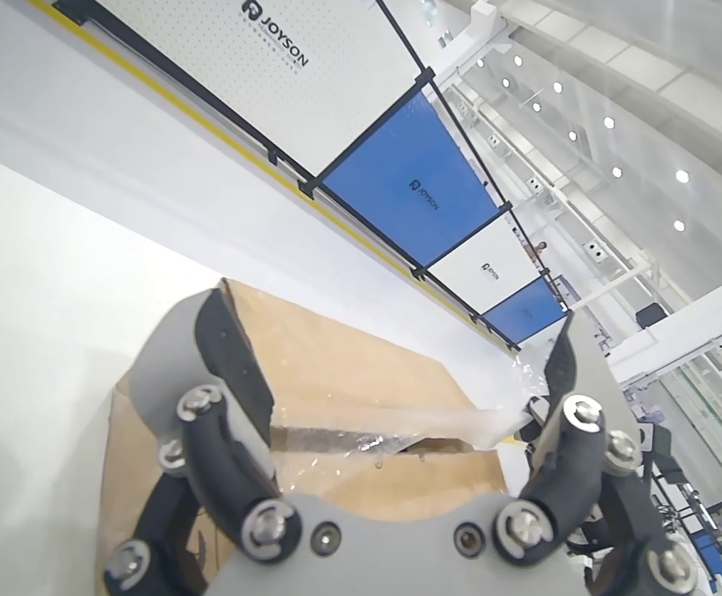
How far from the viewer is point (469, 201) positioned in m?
2.899

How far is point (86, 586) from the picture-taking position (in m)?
0.219

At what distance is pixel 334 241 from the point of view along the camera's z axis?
2468 mm

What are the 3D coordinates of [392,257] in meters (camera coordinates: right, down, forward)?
(0.300, -0.377, 3.178)

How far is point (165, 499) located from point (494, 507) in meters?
0.073

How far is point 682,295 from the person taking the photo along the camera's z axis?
190.16 inches

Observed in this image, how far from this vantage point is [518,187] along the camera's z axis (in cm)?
643.8

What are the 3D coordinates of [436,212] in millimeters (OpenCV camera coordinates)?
(662, -752, 2926)

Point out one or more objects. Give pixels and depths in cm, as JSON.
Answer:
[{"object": "box", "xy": [363, 364], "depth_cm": 29.8}]

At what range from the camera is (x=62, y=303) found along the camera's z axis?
31.1 centimetres

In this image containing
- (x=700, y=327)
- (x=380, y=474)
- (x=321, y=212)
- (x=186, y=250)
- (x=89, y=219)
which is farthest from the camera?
(x=700, y=327)

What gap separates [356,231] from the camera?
113.04 inches

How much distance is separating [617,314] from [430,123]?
5.238 meters

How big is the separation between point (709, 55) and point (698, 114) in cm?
72.6

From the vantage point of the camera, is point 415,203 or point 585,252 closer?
point 415,203

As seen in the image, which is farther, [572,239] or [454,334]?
[572,239]

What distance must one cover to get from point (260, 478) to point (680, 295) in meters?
7.090

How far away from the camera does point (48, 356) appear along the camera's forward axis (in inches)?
11.09
